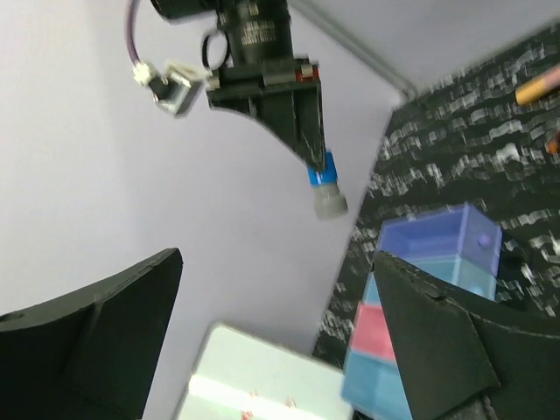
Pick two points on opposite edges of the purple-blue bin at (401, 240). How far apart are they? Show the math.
Real size ~ 18.5 cm
Edges: (384, 224), (500, 243)
Size in pixels = sqrt((500 - 384)**2 + (243 - 224)**2) = 118 px
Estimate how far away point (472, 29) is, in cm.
72.7
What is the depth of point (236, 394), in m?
0.596
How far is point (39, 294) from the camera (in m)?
0.545
